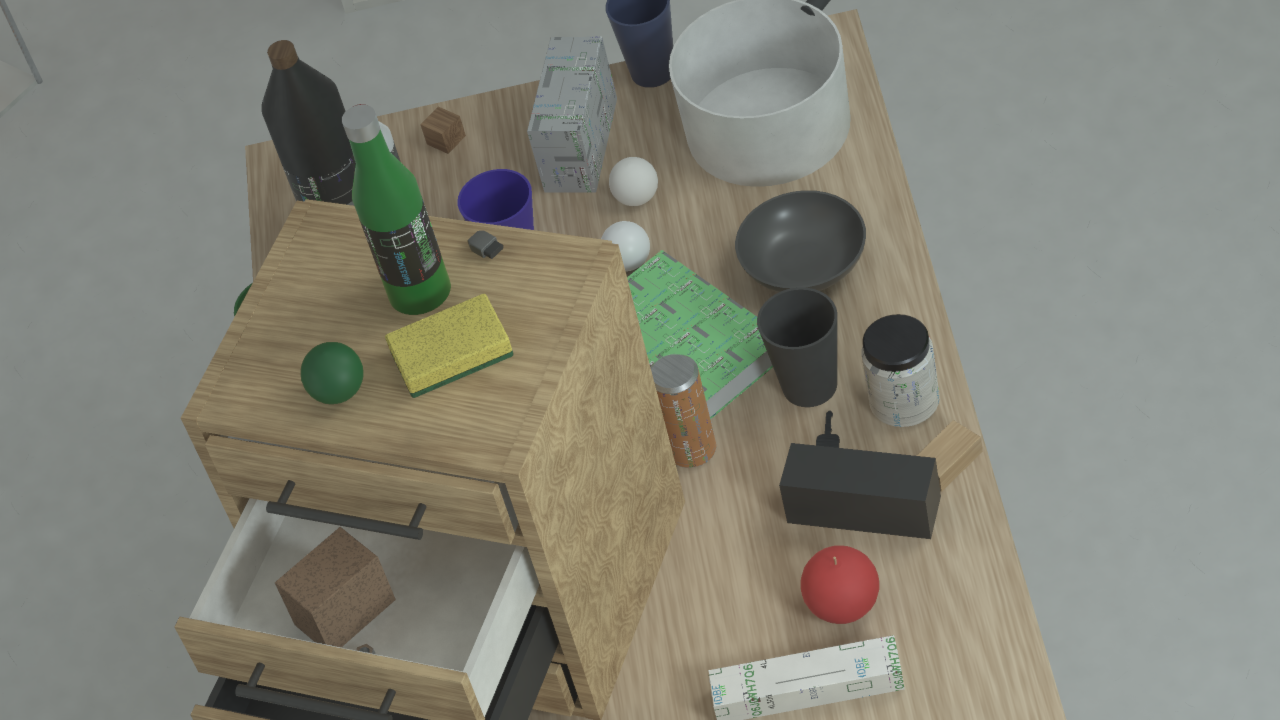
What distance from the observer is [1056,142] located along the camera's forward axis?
3995 millimetres

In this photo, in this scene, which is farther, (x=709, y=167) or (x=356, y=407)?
(x=709, y=167)

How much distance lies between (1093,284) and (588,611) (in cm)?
149.3

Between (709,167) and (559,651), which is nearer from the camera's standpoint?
(559,651)

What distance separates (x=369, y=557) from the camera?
2.433 m

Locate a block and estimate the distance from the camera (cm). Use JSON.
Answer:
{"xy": [953, 451], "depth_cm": 272.2}

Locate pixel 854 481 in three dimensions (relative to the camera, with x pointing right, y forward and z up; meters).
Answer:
(0.217, 2.670, -0.123)

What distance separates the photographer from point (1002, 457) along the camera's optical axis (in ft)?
11.922

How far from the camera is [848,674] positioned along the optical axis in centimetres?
256.1

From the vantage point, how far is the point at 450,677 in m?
2.326

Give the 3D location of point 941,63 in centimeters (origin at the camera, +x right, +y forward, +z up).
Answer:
(47.3, 414.5, 46.6)

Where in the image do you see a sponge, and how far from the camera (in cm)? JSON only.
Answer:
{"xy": [449, 345], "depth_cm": 238.8}

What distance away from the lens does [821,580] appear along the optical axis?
8.520 feet

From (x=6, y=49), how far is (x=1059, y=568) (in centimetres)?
211.7

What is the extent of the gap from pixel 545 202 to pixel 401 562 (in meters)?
0.697

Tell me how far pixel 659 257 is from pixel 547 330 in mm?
561

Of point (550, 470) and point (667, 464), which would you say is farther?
point (667, 464)

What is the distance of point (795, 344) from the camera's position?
2.836 meters

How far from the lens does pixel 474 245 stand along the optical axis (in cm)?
248.2
